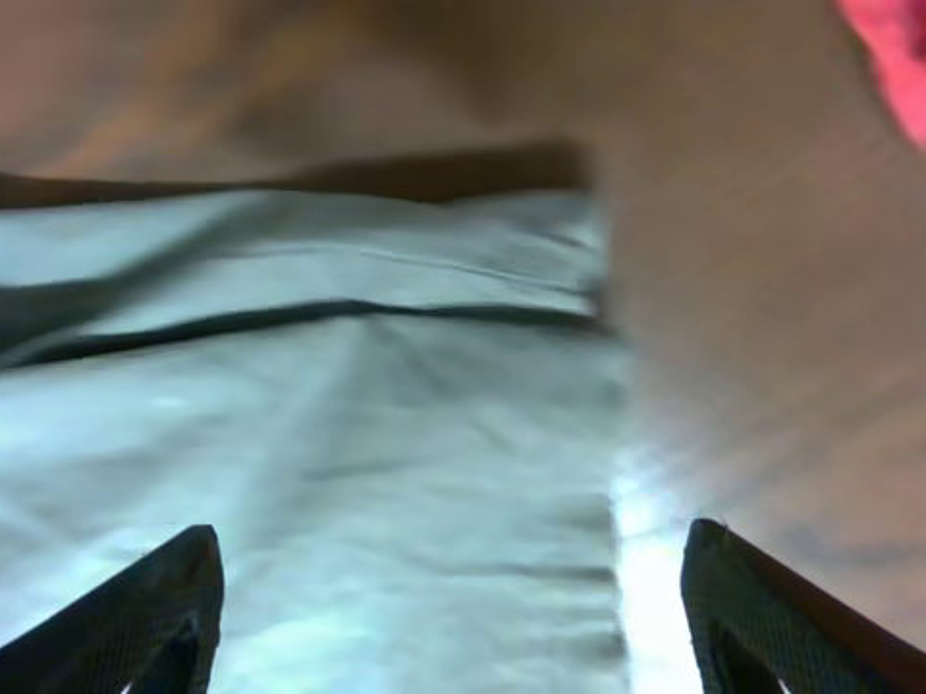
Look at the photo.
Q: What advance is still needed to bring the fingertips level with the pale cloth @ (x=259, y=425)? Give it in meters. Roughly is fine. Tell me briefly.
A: 0.08 m ahead.
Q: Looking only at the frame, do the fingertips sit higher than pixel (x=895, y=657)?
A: Yes.
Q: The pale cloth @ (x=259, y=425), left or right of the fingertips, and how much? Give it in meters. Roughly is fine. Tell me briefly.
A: About 0.05 m left.
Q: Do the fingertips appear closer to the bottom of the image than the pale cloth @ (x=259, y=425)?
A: Yes.
